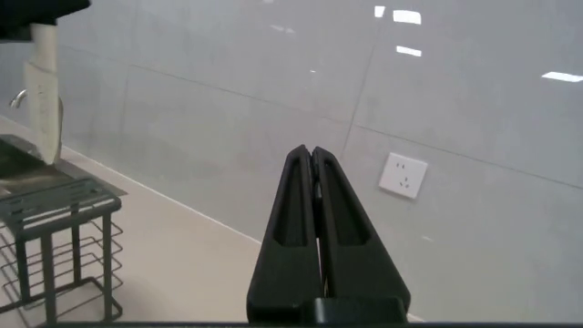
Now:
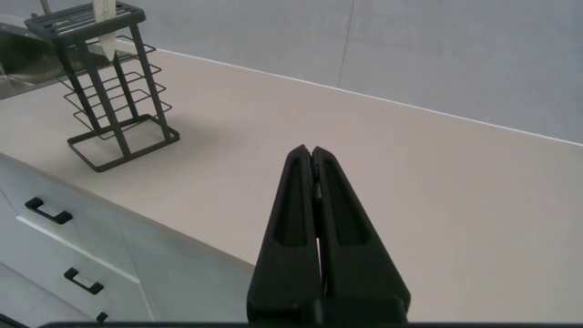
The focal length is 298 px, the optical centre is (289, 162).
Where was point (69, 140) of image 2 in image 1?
out of view
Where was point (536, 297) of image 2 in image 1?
out of view
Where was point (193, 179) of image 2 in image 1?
out of view
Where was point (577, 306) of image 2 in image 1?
out of view
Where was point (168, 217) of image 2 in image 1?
out of view
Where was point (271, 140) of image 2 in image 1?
out of view
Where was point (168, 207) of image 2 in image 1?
out of view
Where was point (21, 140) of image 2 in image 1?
out of view
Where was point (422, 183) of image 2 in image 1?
out of view
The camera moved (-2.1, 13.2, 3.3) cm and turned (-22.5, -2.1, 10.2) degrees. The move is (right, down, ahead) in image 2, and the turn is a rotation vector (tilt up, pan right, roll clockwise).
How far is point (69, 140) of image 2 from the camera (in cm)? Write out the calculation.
Same point in image 1: out of view, so can't triangulate
Depth by eye ≈ 46.7 cm
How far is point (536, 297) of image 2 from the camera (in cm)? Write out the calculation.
Same point in image 1: out of view, so can't triangulate
Depth by eye ≈ 32.2 cm
